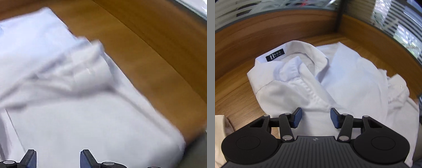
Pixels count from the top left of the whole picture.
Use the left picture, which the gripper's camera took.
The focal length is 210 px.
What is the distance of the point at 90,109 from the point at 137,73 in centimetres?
12.8

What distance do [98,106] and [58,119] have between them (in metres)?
0.066

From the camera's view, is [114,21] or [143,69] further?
[114,21]

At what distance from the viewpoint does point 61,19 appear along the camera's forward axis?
54.5cm

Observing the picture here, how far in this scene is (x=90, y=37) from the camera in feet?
1.588

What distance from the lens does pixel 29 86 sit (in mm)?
346

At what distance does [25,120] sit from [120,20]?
1.191 ft

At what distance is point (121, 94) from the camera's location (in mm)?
351

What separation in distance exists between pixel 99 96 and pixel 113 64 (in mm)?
81

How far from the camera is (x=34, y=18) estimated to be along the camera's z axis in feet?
1.693

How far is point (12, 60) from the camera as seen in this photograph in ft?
1.284

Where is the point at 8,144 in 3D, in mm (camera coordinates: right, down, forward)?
(-135, 88, 273)

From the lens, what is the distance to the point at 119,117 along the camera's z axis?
0.322 meters

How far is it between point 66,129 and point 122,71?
0.163 metres

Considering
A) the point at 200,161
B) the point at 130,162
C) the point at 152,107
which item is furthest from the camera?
the point at 200,161

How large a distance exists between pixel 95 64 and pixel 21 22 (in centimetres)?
28.3

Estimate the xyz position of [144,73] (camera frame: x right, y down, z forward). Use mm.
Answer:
(79, -20, 403)

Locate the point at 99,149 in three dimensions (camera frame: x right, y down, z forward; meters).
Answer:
(-0.004, 0.090, 0.283)

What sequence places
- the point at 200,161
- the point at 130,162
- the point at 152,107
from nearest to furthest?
the point at 130,162
the point at 152,107
the point at 200,161

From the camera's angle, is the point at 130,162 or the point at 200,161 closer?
the point at 130,162

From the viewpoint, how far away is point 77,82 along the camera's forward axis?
1.135 feet

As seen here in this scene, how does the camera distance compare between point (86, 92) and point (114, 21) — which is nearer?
point (86, 92)

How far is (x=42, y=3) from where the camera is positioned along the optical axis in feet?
2.068
